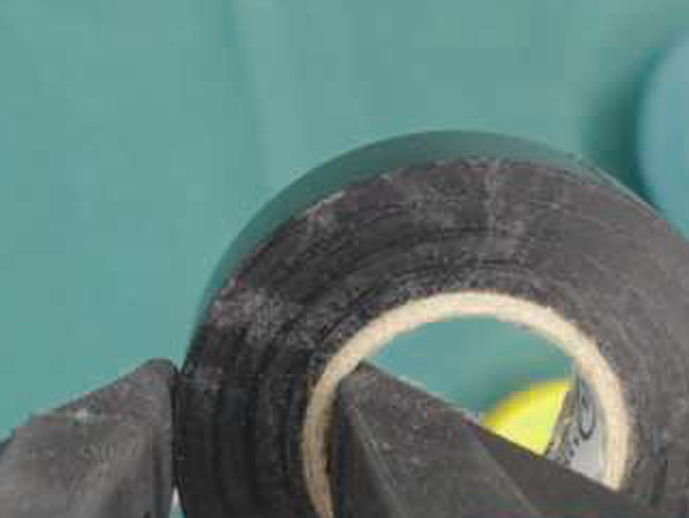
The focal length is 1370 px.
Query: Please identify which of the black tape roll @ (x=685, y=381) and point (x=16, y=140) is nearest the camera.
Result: The black tape roll @ (x=685, y=381).
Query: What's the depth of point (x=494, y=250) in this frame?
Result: 14.3 centimeters.
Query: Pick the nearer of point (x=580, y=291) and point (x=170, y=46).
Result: Point (x=580, y=291).
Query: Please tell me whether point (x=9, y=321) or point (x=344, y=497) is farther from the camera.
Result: Point (x=9, y=321).
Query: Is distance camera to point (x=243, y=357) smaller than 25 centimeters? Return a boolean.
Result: True
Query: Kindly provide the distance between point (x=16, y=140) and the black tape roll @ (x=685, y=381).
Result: 27.2 centimeters.
